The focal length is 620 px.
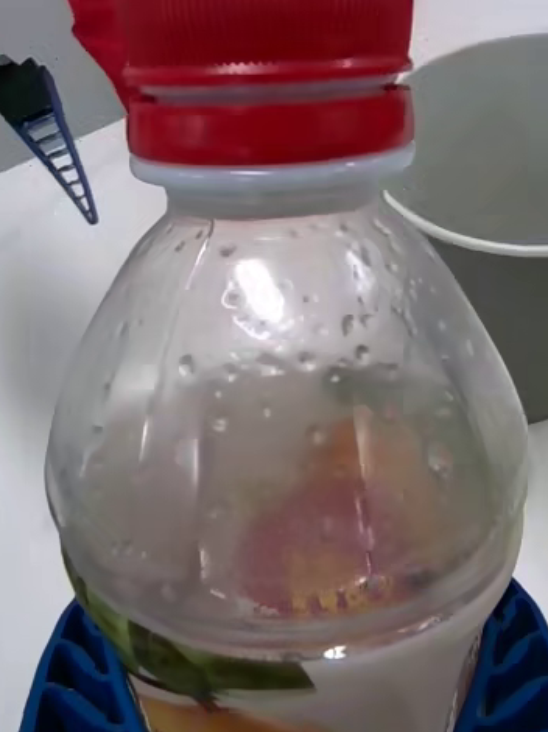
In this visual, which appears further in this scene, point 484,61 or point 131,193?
point 131,193

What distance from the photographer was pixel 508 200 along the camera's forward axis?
19.44 inches

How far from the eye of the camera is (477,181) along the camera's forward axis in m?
0.481

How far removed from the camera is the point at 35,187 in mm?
815

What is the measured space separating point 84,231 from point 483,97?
49.1cm

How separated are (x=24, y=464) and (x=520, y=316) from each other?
443 millimetres

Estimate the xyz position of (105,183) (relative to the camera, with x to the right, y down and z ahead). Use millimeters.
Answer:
(-216, -234, 791)

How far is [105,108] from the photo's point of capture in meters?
1.045

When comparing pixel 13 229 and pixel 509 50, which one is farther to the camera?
pixel 13 229

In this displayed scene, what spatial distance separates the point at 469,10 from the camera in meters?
0.844

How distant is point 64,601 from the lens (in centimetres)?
48.1

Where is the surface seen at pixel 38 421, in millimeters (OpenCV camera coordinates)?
(-224, 53, 589)

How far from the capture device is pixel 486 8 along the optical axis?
0.838 metres

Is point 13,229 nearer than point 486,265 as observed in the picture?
No

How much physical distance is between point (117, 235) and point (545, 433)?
0.515 metres

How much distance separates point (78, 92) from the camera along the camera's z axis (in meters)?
1.019

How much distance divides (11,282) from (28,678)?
0.434 m

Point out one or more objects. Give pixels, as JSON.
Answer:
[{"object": "bottle", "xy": [288, 429]}]
